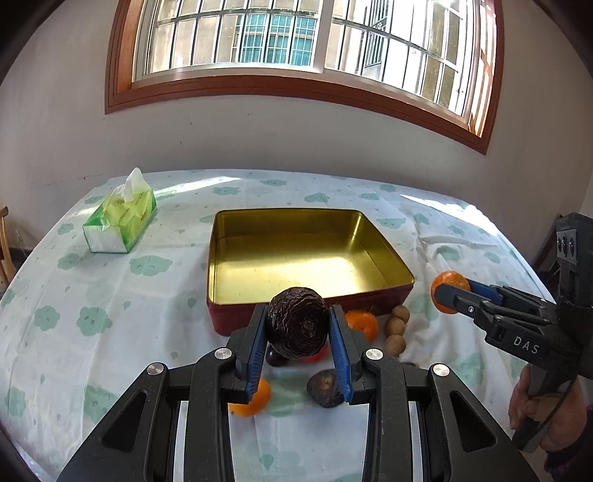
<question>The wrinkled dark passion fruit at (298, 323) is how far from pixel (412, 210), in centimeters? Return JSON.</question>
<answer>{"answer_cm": 54.1}</answer>
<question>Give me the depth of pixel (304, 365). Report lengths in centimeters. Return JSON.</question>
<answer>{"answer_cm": 20.3}</answer>
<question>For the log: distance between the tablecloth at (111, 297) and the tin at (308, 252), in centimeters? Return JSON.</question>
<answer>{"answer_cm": 29.2}</answer>
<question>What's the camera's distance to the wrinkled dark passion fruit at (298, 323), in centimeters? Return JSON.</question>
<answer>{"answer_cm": 10.5}</answer>
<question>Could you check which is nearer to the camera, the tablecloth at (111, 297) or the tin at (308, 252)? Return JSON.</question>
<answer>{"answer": "tablecloth"}</answer>
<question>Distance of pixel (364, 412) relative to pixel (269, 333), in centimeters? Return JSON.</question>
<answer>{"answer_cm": 14.4}</answer>
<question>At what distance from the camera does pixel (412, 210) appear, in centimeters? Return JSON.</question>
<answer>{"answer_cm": 53.5}</answer>
